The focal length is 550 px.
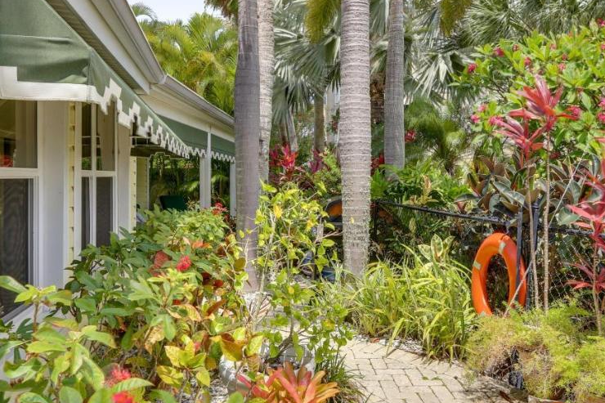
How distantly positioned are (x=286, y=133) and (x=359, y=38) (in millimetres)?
13238

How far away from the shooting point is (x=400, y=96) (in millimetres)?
10754

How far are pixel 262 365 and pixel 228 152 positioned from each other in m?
10.7

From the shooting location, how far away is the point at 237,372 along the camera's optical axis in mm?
3277

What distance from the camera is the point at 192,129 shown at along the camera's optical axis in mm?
9906

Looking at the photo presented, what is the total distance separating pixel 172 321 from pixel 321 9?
36.3 feet

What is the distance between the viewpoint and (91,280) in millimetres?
2663

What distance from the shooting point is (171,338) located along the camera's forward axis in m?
2.36

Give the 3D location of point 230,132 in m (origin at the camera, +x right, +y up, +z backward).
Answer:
(-1.99, 1.92, -15.53)

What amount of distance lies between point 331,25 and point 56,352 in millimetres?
15421

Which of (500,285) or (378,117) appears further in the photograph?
(378,117)

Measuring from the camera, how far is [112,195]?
22.4ft

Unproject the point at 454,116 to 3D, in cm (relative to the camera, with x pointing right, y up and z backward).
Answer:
(562, 312, -2019)

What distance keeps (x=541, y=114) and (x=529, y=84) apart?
0.57m

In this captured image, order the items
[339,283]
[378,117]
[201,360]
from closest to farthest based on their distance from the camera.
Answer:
[201,360] < [339,283] < [378,117]

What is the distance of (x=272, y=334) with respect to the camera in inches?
135

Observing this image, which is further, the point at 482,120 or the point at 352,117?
the point at 352,117

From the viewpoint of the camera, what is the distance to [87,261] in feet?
11.0

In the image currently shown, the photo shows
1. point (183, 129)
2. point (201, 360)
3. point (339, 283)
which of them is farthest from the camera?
point (183, 129)

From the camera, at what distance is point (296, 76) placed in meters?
18.1

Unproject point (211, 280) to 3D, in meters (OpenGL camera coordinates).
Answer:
(-0.71, -0.62, -4.35)

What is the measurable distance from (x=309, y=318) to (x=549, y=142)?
2671 mm

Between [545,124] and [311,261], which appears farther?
[311,261]
